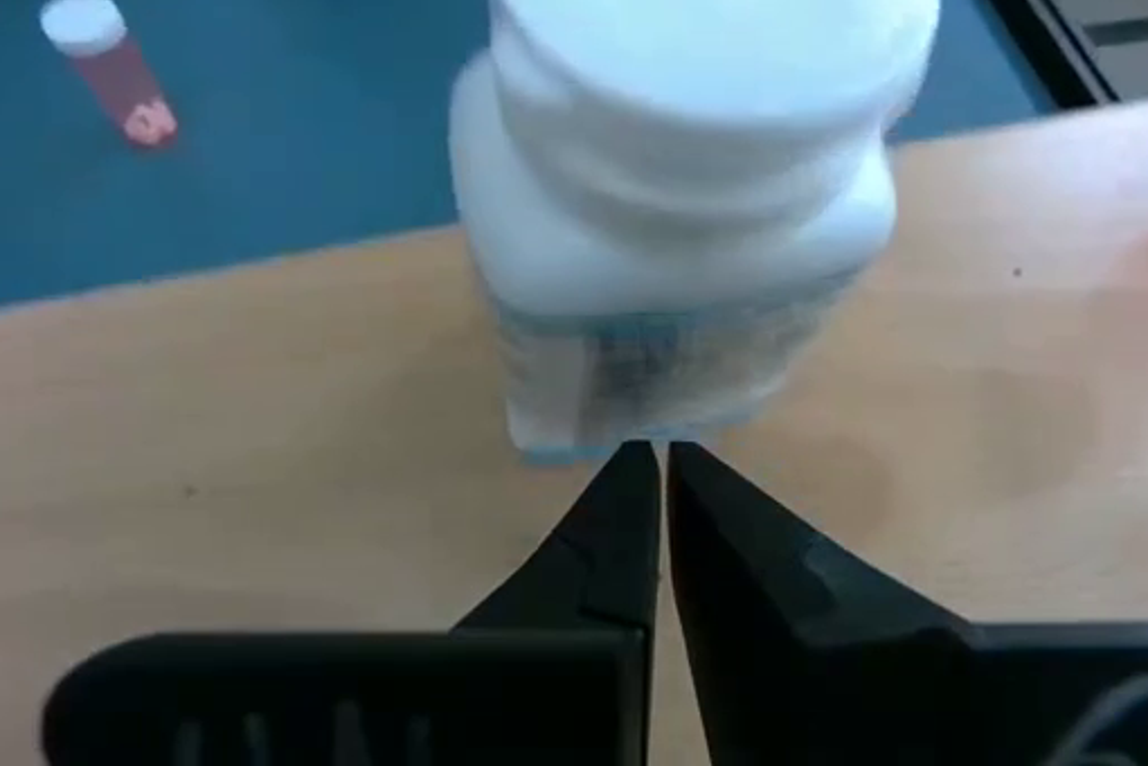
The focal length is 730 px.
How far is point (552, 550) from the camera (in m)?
0.071
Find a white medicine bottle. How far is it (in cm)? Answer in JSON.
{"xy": [687, 88], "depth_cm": 6.1}
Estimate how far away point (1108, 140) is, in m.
0.172
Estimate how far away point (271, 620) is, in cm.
11.4
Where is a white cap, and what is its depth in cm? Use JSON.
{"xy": [82, 21], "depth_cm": 27.6}
